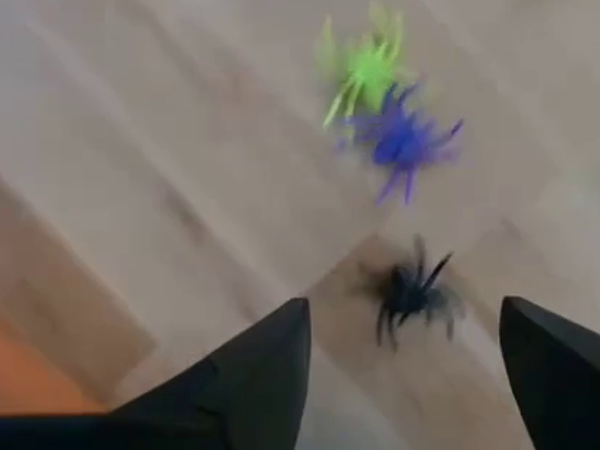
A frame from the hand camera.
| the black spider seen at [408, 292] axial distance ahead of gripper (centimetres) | 3.2 |
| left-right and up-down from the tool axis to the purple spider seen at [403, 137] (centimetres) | left: 0.1 and up: 3.5 |
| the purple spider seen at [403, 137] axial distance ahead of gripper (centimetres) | 3.9 |
